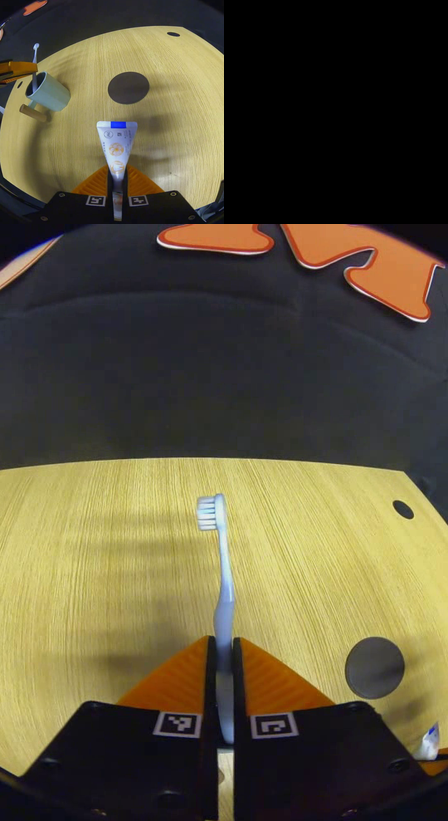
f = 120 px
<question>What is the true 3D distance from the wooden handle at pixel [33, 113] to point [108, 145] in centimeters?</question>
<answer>approx 22.4 cm</answer>
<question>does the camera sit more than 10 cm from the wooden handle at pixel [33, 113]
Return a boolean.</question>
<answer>True</answer>
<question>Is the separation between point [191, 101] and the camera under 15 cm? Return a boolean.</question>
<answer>False</answer>
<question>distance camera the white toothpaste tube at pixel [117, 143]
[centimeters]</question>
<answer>Around 11.6 cm.</answer>
